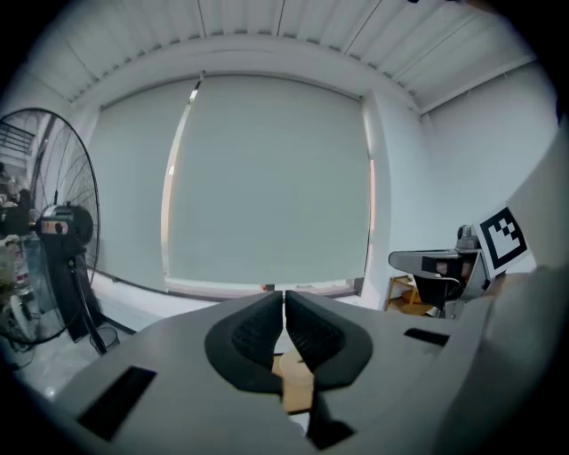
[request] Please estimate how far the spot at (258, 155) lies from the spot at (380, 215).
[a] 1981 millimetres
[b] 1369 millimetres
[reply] b
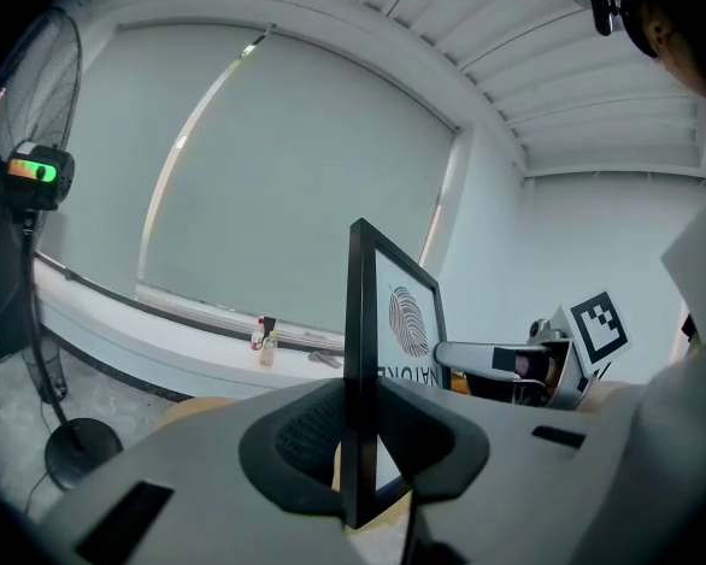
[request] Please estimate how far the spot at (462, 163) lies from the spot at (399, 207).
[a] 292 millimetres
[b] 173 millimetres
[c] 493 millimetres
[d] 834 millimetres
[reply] d
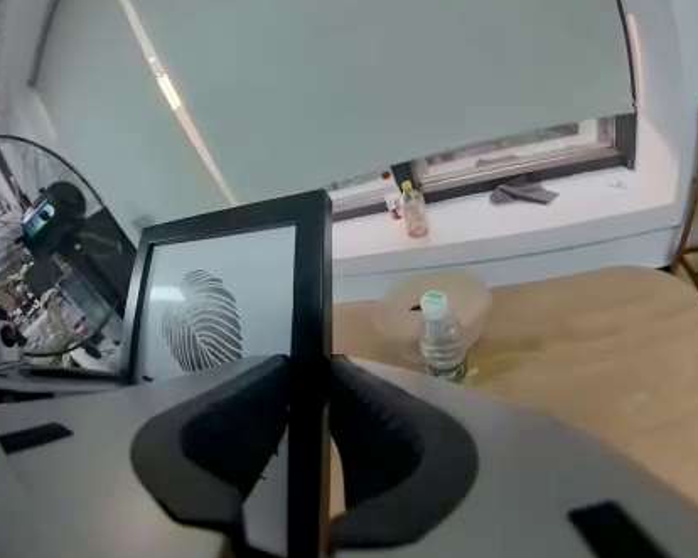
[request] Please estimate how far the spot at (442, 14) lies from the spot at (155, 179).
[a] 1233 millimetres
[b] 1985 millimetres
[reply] b
